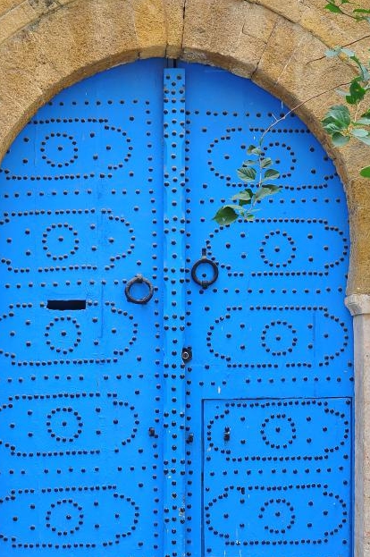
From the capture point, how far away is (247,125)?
3.76 meters

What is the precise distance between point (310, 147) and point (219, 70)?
535 millimetres

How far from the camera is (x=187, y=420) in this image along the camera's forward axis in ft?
11.9

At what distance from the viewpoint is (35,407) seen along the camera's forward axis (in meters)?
3.57

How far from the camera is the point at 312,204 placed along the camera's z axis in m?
3.76

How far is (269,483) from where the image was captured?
3.65 meters

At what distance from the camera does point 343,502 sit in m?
3.68

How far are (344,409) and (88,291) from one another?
49.3 inches

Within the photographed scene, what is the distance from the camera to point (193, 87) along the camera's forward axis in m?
3.76

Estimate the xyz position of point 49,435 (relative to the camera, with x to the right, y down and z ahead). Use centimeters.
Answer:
(-59, 68, 357)

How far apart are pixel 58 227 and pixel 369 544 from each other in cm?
192

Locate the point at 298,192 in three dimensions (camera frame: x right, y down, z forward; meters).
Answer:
(0.51, -0.38, 3.76)

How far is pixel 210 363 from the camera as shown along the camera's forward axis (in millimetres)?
3665

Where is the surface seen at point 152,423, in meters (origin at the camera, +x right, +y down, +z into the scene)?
(-0.14, 0.63, 3.63)

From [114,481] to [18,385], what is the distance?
0.59m

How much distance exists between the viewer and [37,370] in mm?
3582

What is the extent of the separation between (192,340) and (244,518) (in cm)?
82

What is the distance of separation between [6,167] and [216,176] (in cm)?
92
